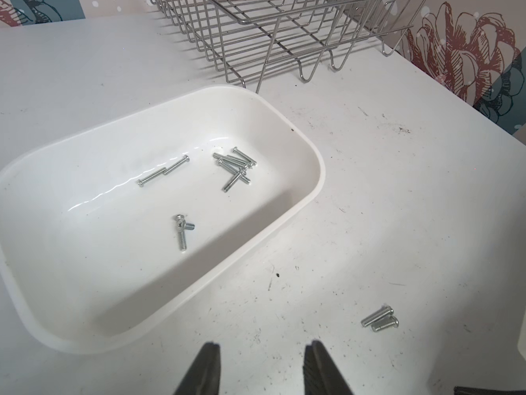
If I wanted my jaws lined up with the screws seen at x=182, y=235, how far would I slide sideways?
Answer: Left 7.7 centimetres
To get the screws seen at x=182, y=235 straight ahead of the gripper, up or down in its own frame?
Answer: Down
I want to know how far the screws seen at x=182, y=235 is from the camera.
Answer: Approx. 25.3 centimetres
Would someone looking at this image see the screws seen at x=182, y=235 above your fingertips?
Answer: Yes
